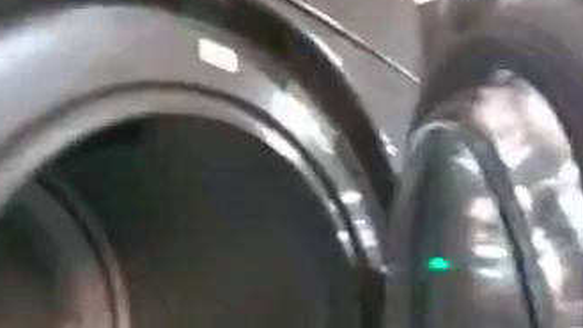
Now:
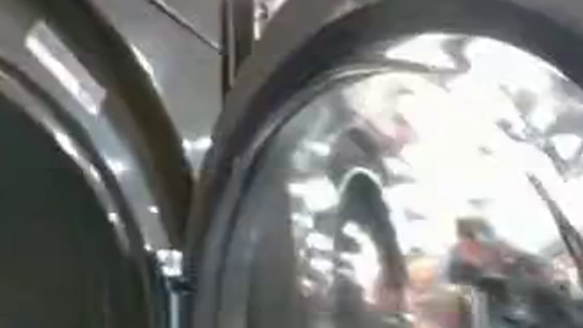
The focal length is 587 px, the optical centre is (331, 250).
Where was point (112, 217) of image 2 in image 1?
[341, 236]
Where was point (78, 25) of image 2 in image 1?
[317, 80]
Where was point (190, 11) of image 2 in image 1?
[394, 51]
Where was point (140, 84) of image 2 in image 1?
[363, 122]
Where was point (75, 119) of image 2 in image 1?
[316, 158]
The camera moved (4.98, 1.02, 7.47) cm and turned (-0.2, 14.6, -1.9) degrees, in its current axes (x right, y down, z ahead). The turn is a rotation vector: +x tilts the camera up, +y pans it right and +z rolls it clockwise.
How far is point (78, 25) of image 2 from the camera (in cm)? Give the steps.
Same point in image 1: (317, 80)
Lens distortion: small
Corrected for the turn = (317, 80) rotated by (0.2, -14.6, 1.9) degrees = (169, 68)
Disparity in x = 169 − 78 = 91 px
Pixels from centre = 169 − 331 = -162 px
Depth = (focal length × move right − pixels from centre × move ahead) ÷ disparity = (587 × 4.98 − (-162) × 7.47) ÷ 91 = (2923.26 − (-1210.14)) ÷ 91 = 4133.4 ÷ 91 = 45.4 cm
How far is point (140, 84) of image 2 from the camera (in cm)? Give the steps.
Same point in image 1: (363, 122)
Lens distortion: small
Corrected for the turn = (363, 122) rotated by (0.2, -14.6, 1.9) degrees = (216, 116)
Disparity in x = 216 − 140 = 76 px
Pixels from centre = 216 − 331 = -115 px
Depth = (focal length × move right − pixels from centre × move ahead) ÷ disparity = (587 × 4.98 − (-115) × 7.47) ÷ 76 = (2923.26 − (-859.05)) ÷ 76 = 3782.31 ÷ 76 = 49.8 cm
